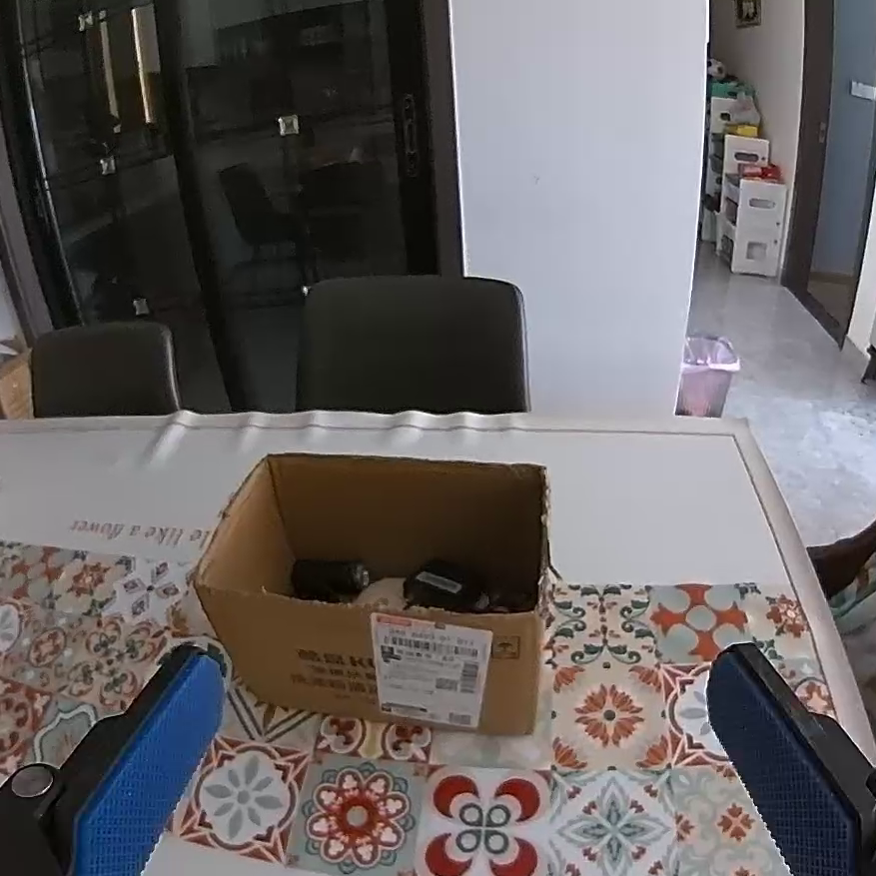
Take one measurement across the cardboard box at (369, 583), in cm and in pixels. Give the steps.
Physical size ≈ 20.3 cm
Opposite edges: (361, 717), (378, 457)
Size in pixels = √((378 − 361)² + (717 − 457)²) = 261 px
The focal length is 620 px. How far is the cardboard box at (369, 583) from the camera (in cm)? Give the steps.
Depth = focal length × physical size / size in pixels = 620 × 20.3 / 261 = 48.2 cm
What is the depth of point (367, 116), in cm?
138.7
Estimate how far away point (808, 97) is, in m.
2.553
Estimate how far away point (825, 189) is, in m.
2.829
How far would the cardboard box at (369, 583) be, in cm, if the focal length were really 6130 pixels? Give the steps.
Depth = focal length × physical size / size in pixels = 6130 × 20.3 / 261 = 476.8 cm
